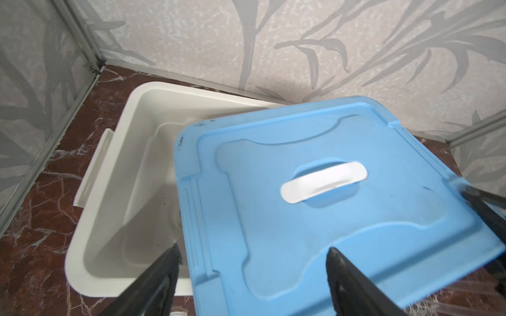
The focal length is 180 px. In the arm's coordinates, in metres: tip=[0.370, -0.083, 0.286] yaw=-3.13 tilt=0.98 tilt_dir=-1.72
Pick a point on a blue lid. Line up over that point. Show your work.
Blue lid: at (399, 221)
Going straight down, the gripper lands at: (229, 259)
Gap right in the image ≈ 0.179 m
Gap up in the image ≈ 0.033 m
Image right, in the arm's axes = (cos(yaw), sin(yaw)) = (cos(-3.13), sin(-3.13)) = (-1.000, -0.012)
Image up, in the arm's axes = (-sin(yaw), cos(yaw)) = (0.012, -1.000)
Move = gap right · image right + gap up · image up = 0.179 · (-1.000, -0.012) + 0.033 · (0.012, -1.000) = (-0.179, -0.035) m
New position = tip + move = (0.370, -0.083) + (-0.179, -0.035) = (0.191, -0.118) m
Distance to move = √((-0.179)² + (-0.035)²) = 0.182 m
Lined up to begin with (within 0.02 m)? 0.182 ≥ 0.02, so no
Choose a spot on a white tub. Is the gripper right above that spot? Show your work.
White tub: at (129, 225)
Going straight down, the gripper lands at: (229, 259)
Gap right in the image ≈ -0.124 m
Gap up in the image ≈ 0.038 m
Image right, in the arm's axes = (cos(yaw), sin(yaw)) = (cos(-3.13), sin(-3.13)) = (-1.000, -0.012)
Image up, in the arm's axes = (-sin(yaw), cos(yaw)) = (0.012, -1.000)
Move = gap right · image right + gap up · image up = -0.124 · (-1.000, -0.012) + 0.038 · (0.012, -1.000) = (0.124, -0.037) m
New position = tip + move = (0.370, -0.083) + (0.124, -0.037) = (0.494, -0.120) m
Distance to move = √(0.124² + (-0.037)²) = 0.129 m
Lined up (within 0.02 m)? 0.129 ≥ 0.02, so no
